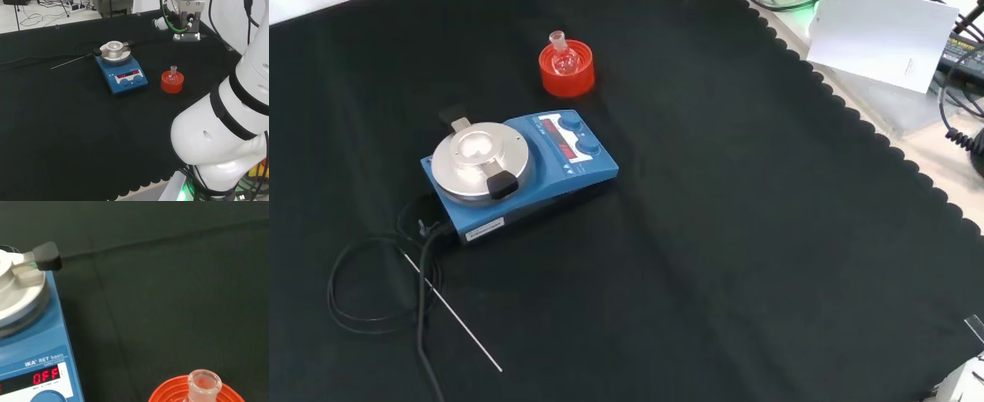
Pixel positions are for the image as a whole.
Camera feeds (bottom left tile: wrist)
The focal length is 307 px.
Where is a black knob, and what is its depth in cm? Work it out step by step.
Position in the image: (46, 255)
Endpoints: (35, 262), (59, 253)
Size in pixels = sqrt((59 - 35)^2 + (262 - 253)^2) = 26 px
Actual size ≈ 3.0 cm
Depth = focal length * actual size / size in pixels = 307 * 3.0 / 26 = 35.4 cm
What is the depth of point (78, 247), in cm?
60.0
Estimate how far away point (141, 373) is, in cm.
38.0
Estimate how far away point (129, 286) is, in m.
0.50
